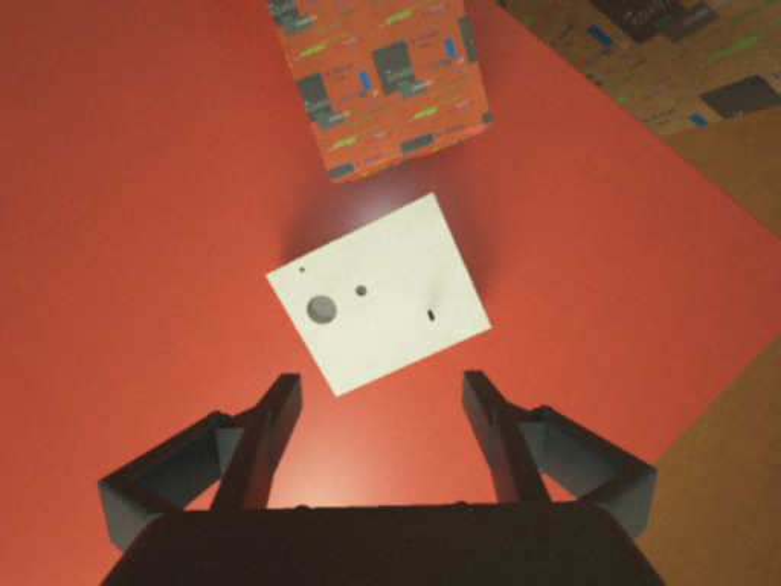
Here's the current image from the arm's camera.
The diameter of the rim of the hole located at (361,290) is 1.0 centimetres.
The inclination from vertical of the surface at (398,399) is 90°.
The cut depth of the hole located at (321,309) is 2.2 centimetres.
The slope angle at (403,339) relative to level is 0°.
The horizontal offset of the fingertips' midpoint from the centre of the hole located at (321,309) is 5.3 centimetres.
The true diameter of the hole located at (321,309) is 2.6 centimetres.
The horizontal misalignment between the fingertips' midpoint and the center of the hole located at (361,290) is 2.3 centimetres.
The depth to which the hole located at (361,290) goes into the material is 1.3 centimetres.
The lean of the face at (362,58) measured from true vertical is 90°.
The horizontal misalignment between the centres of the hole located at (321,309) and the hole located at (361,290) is 3.7 centimetres.
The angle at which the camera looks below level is 76°.
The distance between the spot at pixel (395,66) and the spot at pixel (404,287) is 15.8 centimetres.
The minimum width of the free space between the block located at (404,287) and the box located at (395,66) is 3.1 centimetres.
